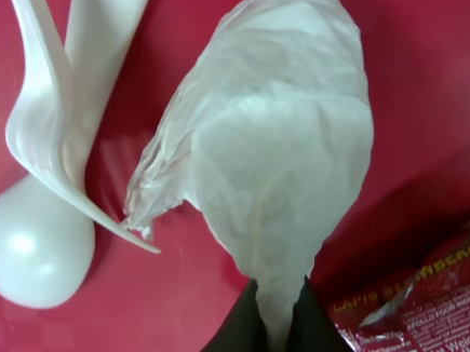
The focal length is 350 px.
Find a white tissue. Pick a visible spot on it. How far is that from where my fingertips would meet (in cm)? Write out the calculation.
Where the fingertips would meet: at (279, 282), depth: about 9.5 cm
White tissue: at (256, 152), depth: about 7.5 cm
Forward = object depth - fingertip depth = 7.5 - 9.5 = -2.0 cm
Right of the fingertips: about -0.5 cm
Down from the fingertips: about -3.5 cm
Straight-line distance = sqrt(forward^2 + right^2 + down^2) = sqrt((-2.0)^2 + (-0.5)^2 + (-3.5)^2) = 4.1 cm
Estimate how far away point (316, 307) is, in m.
0.069
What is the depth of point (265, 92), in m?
0.074
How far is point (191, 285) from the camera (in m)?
0.125
